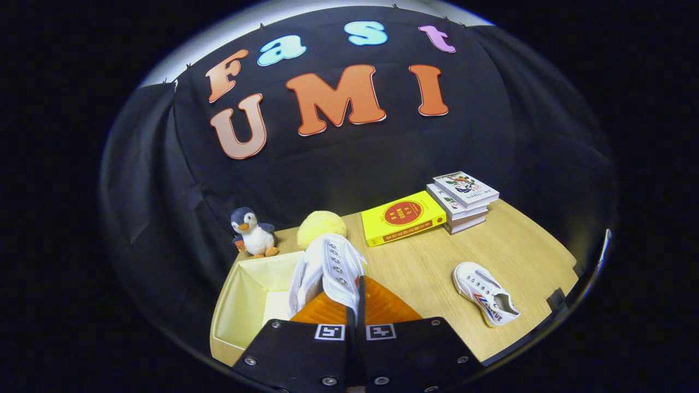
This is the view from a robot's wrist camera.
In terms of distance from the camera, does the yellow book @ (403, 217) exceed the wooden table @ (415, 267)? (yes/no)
Yes.

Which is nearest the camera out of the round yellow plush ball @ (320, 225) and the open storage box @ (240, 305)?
The open storage box.

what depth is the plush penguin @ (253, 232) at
0.574 m.

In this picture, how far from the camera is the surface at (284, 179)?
0.762 m.

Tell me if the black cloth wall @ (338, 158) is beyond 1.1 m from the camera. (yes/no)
No.

